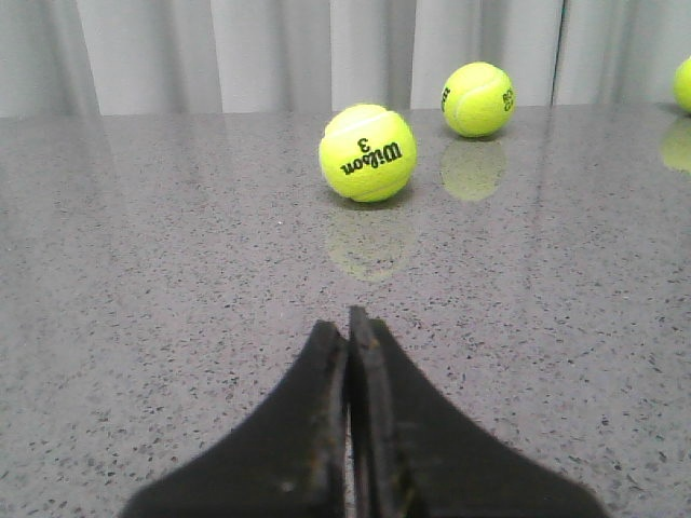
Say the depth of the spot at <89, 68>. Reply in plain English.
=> The depth is 26.5 inches.
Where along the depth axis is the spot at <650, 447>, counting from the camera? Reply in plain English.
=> It's about 7.2 inches away.
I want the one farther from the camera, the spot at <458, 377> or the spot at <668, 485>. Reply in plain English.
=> The spot at <458, 377> is further away.
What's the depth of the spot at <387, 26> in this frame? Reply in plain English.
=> Roughly 23.9 inches.
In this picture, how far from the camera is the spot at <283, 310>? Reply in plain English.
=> That's 10.7 inches.
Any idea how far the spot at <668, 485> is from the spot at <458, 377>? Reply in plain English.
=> Somewhere around 3.1 inches.
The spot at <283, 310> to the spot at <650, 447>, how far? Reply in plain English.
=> roughly 6.6 inches
